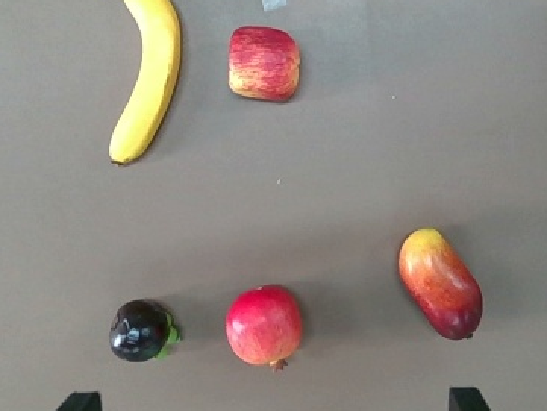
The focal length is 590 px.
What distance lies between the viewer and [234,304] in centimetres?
61.0

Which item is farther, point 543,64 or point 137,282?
point 137,282

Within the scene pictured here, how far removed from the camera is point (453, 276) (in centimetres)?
57.8

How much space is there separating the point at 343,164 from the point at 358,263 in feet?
0.354

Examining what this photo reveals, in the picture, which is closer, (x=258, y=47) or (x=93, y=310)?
(x=258, y=47)

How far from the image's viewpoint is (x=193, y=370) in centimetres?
67.0

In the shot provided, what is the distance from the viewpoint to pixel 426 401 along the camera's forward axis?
2.146 feet

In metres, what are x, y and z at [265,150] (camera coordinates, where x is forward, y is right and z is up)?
(0.616, -0.007, 0.058)

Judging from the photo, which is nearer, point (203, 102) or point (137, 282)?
point (203, 102)

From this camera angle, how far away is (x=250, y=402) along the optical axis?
67.2 centimetres

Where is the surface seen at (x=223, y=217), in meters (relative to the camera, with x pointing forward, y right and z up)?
(0.634, -0.052, -0.012)

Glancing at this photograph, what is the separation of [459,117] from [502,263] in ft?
0.536

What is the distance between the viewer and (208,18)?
59.6 centimetres

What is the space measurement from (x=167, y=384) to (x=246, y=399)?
0.295 feet

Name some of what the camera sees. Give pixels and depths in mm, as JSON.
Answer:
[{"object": "apple", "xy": [264, 62], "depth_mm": 540}]

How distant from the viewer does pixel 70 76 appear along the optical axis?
2.030 ft

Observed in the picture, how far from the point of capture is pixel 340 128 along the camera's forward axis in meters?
0.605

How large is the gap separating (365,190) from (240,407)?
11.17 inches
